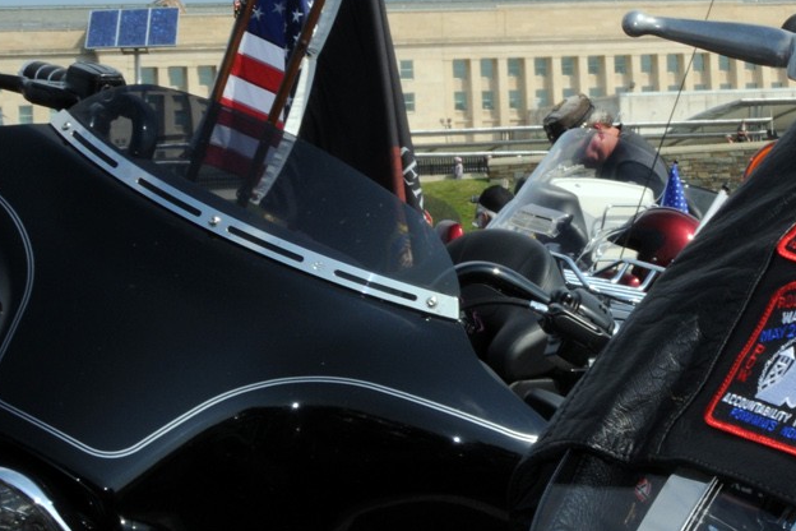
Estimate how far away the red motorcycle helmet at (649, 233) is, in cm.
543.0
